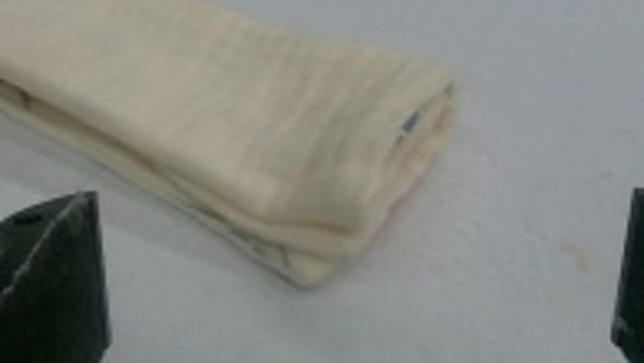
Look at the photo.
What's the spatial distance between the spot at 302,242 and the spot at 160,77 in centimeters? Format: JSON
=> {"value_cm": 6.7}
Between the spot at 530,344 and the spot at 592,117, what's the distance in centimeters? Format: JSON
=> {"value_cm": 8.8}
Which of the two, the spot at 592,117 or the spot at 530,344, is further from the camera? Format: JSON
=> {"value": "spot at 592,117"}
Estimate depth: the spot at 318,84. Use centimeters. Format: JSON
=> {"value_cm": 19.9}
If you measured straight from the spot at 503,202 to the spot at 404,67 with a ruler, what would you get in centimeters? Format: JSON
=> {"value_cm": 4.5}
If I'm looking through this camera, how far away is the spot at 160,77 in centimeters? Format: JSON
=> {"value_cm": 20.1}
